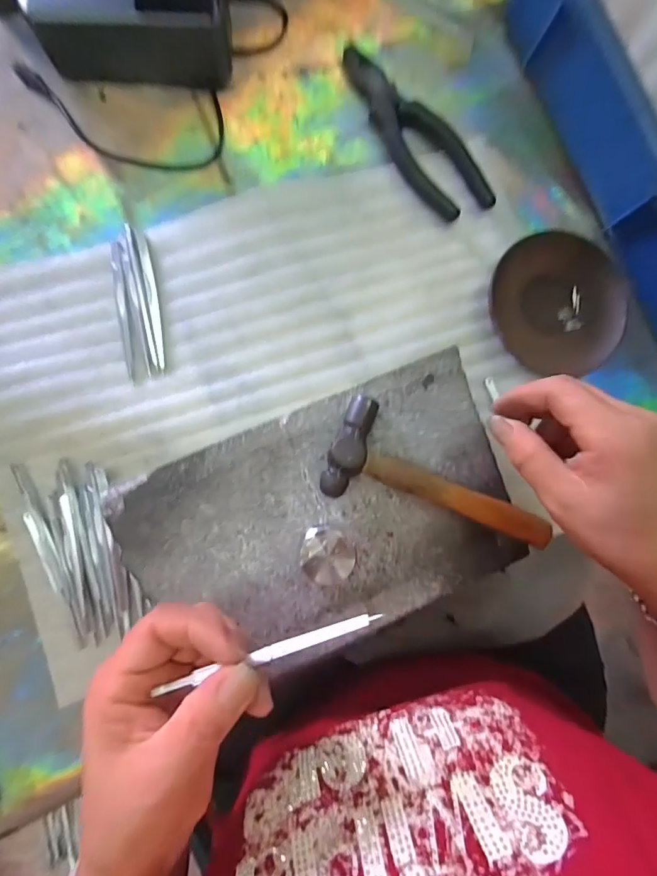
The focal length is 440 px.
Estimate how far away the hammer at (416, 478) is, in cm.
28.0
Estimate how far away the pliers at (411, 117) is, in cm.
34.9
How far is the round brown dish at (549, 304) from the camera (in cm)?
35.7
